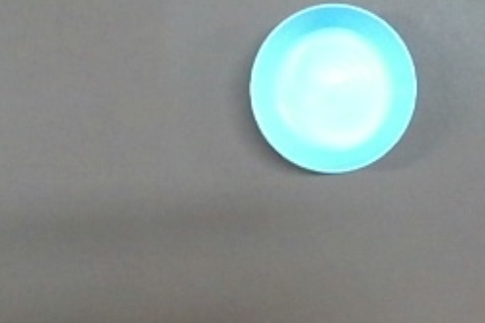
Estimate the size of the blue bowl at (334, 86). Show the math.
Actual size ≈ 12.6 cm
Edges: (334, 4), (334, 174)
Size in the image = 174 − 4 = 170 px
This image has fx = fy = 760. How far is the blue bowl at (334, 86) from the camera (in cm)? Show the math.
Depth = focal length × actual size ÷ size in the image = 760 × 12.6 ÷ 170 = 56.3 cm
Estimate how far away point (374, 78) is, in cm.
57.4
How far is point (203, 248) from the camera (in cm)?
60.6
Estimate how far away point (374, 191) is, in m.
0.599
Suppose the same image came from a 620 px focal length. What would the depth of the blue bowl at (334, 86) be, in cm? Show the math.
Depth = focal length × actual size ÷ size in the image = 620 × 12.6 ÷ 170 = 46.0 cm
